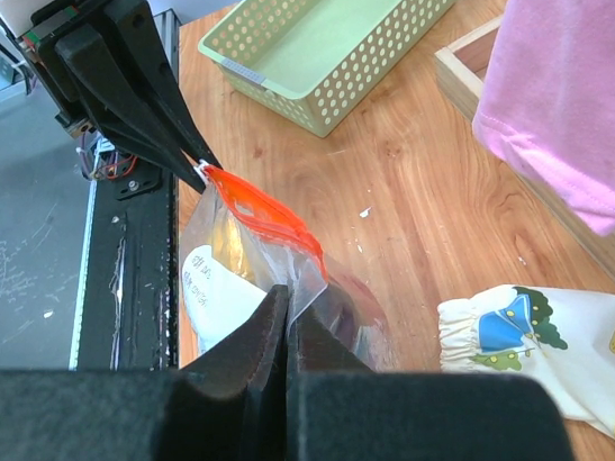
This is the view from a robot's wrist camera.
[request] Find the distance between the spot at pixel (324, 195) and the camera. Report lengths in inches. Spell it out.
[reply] twenty inches
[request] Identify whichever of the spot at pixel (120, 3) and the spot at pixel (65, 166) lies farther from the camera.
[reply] the spot at pixel (65, 166)
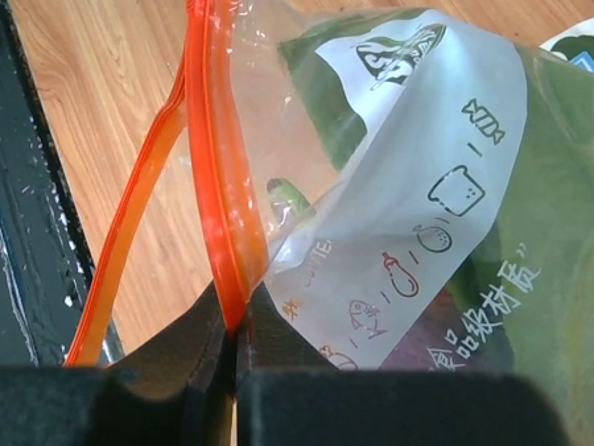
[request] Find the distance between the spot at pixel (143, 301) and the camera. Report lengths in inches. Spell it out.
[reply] fourteen inches
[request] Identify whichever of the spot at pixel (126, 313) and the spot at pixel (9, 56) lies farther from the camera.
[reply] the spot at pixel (9, 56)
